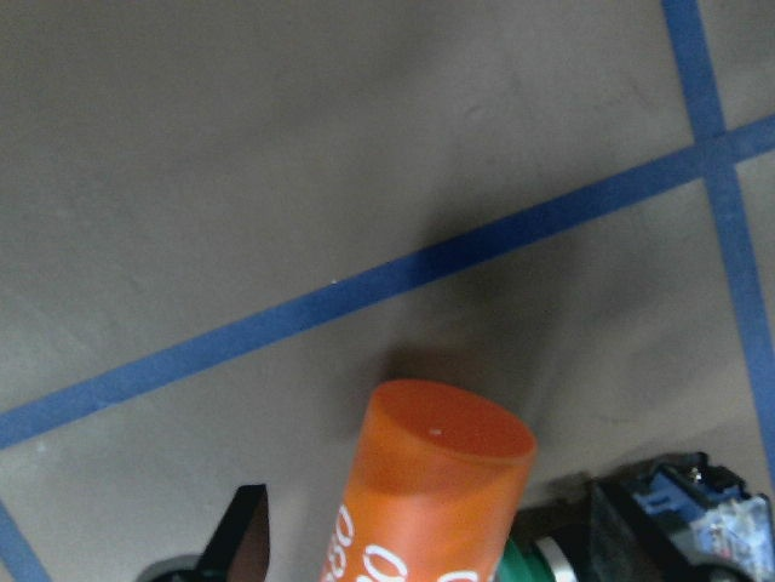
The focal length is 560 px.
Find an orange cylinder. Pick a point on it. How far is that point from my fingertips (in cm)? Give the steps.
Where the fingertips would meet: pixel (433, 494), depth ≈ 16.0 cm
Orange cylinder: pixel (442, 463), depth ≈ 12.9 cm
Forward = object depth − fingertip depth = 12.9 − 16.0 = -3.1 cm
Right of the fingertips ≈ 0.0 cm
Down from the fingertips ≈ -1.9 cm
Distance = √(forward² + right² + down²) = √((-3.1)² + 0.0² + (-1.9)²) = 3.6 cm
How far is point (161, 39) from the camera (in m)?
0.142
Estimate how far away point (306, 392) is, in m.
0.167
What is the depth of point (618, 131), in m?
0.158
